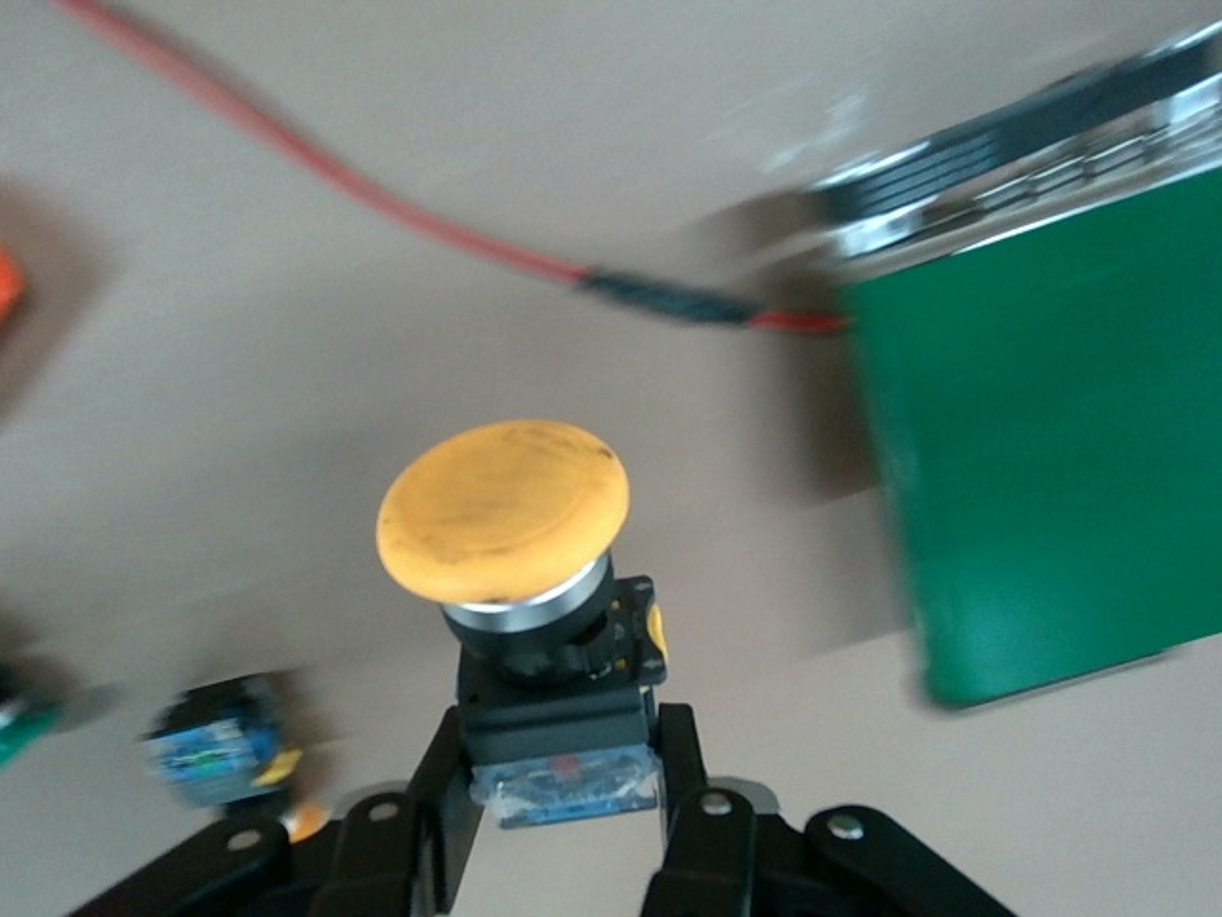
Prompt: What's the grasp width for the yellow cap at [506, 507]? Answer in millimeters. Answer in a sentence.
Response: Side to side, the width of the yellow cap at [506, 507] is about 38 mm.

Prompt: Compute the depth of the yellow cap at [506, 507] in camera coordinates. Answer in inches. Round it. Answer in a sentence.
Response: The z-distance from the camera to the yellow cap at [506, 507] is 4 in.

